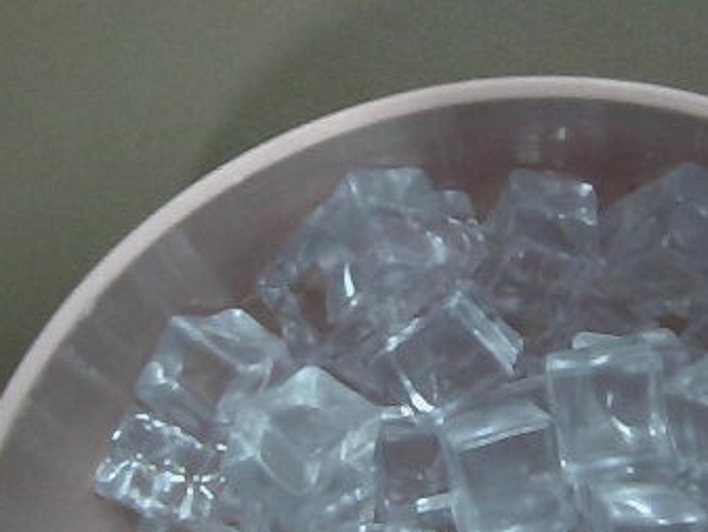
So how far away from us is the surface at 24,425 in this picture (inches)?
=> 6.5
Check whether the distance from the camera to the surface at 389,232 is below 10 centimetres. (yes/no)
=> no
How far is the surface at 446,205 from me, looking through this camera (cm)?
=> 19.7
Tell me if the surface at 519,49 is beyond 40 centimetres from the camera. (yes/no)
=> no
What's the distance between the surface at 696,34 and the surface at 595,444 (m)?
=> 0.115
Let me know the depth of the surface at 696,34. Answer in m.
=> 0.244
